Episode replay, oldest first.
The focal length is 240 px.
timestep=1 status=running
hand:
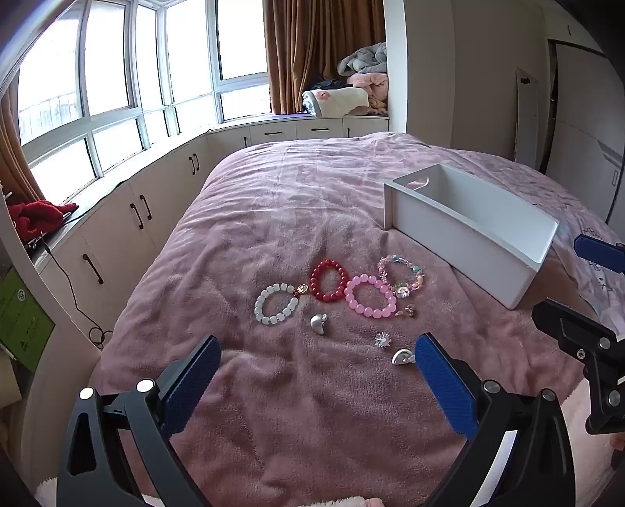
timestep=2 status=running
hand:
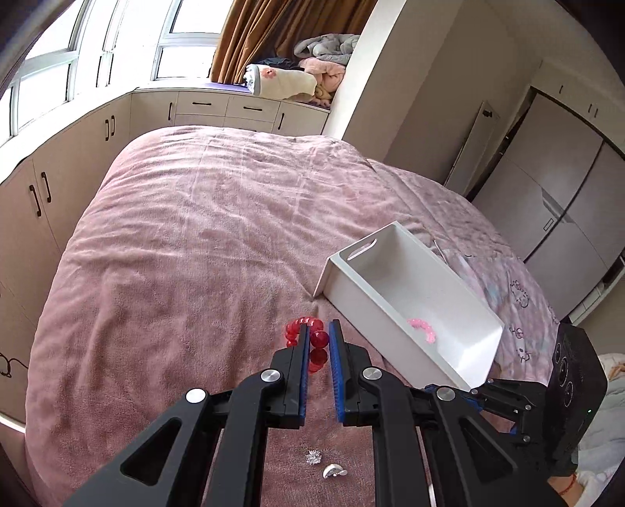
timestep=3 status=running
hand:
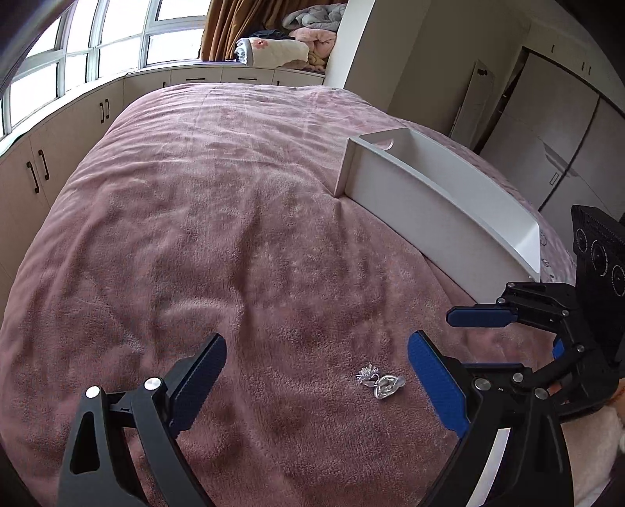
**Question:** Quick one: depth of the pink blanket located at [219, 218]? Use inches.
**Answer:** 9.5 inches

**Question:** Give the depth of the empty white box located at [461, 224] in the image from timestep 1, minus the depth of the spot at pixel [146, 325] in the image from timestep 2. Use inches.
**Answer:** 1.6 inches

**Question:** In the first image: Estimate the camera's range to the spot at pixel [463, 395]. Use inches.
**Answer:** 2.4 inches

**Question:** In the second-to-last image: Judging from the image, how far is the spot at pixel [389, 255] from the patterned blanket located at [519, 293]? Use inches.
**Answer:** 30.6 inches

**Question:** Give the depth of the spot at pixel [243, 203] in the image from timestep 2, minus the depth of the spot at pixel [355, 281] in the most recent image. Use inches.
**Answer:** 8.8 inches

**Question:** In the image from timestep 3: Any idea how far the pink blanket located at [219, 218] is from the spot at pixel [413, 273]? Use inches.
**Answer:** 9.1 inches

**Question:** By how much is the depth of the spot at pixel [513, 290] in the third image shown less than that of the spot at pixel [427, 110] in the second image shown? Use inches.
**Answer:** 48.4 inches

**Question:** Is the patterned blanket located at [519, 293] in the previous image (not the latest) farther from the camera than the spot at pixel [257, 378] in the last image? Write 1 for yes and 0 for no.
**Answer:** 1

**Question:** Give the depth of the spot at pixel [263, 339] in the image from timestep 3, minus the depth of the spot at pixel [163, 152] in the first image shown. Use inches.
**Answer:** -34.9 inches

